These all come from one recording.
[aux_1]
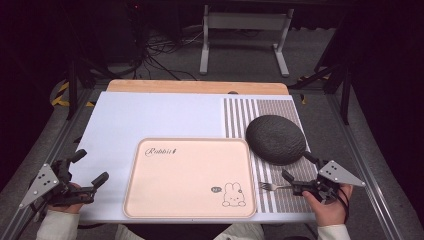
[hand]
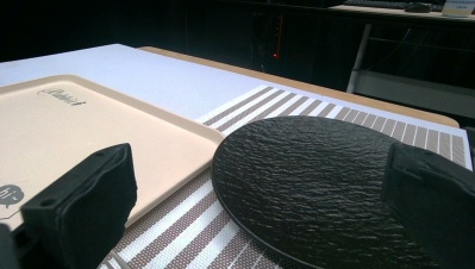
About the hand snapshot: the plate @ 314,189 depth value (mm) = 228
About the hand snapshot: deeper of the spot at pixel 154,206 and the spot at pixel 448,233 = spot at pixel 154,206
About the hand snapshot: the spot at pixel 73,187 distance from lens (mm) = 63
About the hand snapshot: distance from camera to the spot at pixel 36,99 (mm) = 384
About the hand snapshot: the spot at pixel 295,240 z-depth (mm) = 174
